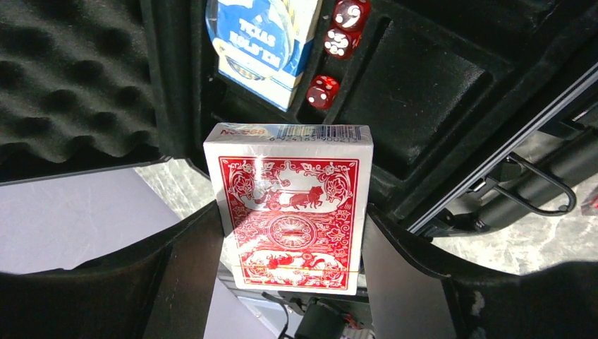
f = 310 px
Q1. is the red card deck seen at (289, 169) over 48 millimetres wide
A1. yep

Q2. How far into the scene is the red card deck seen at (289, 169), counting from the camera?
A2. 118 millimetres

